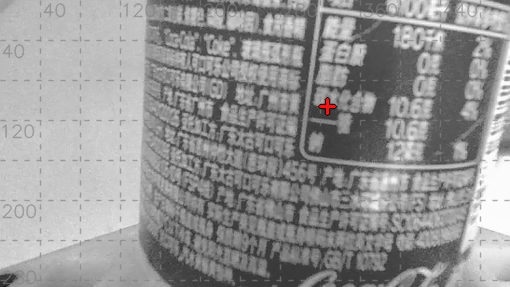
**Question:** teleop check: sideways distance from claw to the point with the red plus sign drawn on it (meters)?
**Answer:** 0.004 to the right

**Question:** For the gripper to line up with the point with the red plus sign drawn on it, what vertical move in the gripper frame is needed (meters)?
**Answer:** 0.050 up

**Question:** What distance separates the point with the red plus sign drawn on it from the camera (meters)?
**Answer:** 0.048

